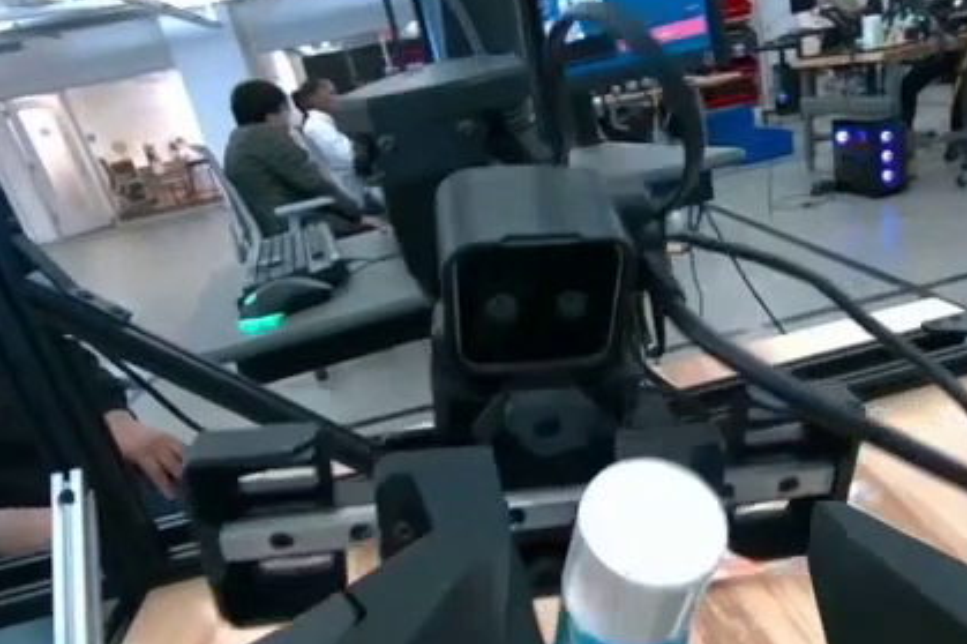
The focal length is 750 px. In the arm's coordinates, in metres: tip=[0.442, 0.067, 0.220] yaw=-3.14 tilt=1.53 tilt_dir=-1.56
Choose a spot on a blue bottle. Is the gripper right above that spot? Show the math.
Blue bottle: at (647, 548)
Where the gripper would land: (664, 550)
Error right in the image ≈ -0.003 m
Error up in the image ≈ 0.000 m
Image right, in the arm's axes = (cos(yaw), sin(yaw)) = (cos(-3.14), sin(-3.14)) = (-1.000, -0.002)
Image up, in the arm's axes = (-sin(yaw), cos(yaw)) = (0.002, -1.000)
Move = error right × image right + error up × image up = -0.003 × (-1.000, -0.002) + 0.000 × (0.002, -1.000) = (0.003, 0.000) m
Target = tip + move = (0.442, 0.067) + (0.003, 0.000) = (0.445, 0.067) m
Length of the move = √(0.003² + 0.000²) = 0.003 m
Lined up (within 0.02 m)? 0.003 < 0.02, so yes
